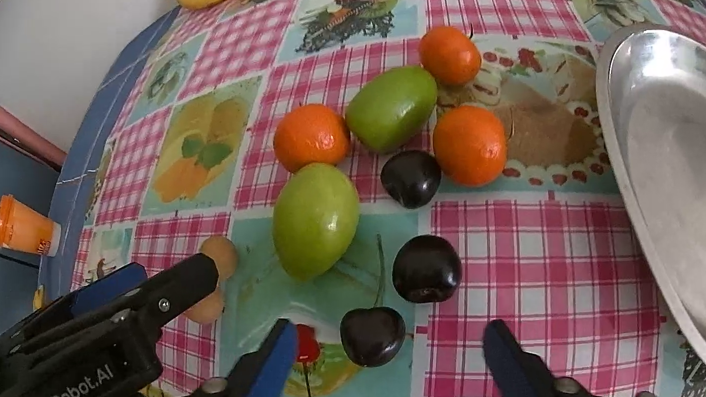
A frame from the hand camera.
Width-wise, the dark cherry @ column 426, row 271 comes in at 1.1 in.
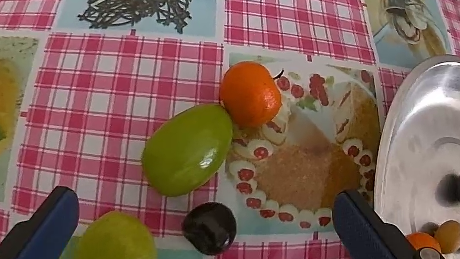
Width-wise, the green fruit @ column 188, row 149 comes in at 1.3 in.
